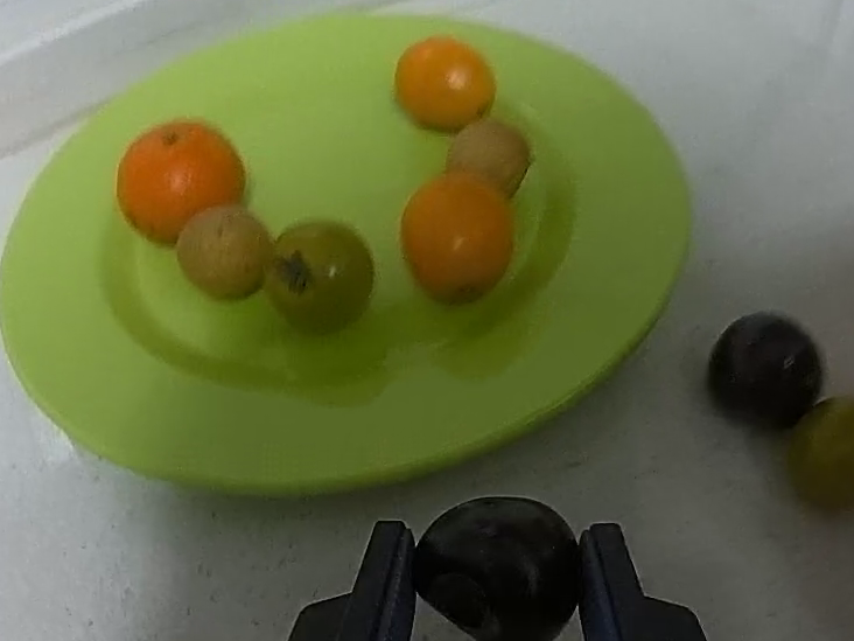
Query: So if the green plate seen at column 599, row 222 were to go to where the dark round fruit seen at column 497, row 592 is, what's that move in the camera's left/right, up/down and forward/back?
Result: Left by 29 mm, down by 75 mm and back by 98 mm
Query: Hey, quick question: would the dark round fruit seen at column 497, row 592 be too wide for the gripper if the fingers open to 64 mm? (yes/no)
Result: No
